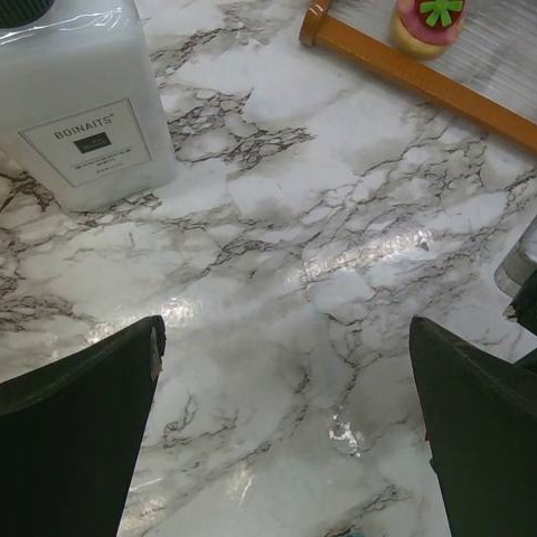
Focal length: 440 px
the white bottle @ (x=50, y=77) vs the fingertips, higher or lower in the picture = higher
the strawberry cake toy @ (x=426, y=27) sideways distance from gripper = 93 millimetres right
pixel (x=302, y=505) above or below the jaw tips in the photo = below
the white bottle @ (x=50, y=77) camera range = 158 millimetres
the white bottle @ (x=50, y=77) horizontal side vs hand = left
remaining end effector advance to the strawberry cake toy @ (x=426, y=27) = 246 millimetres
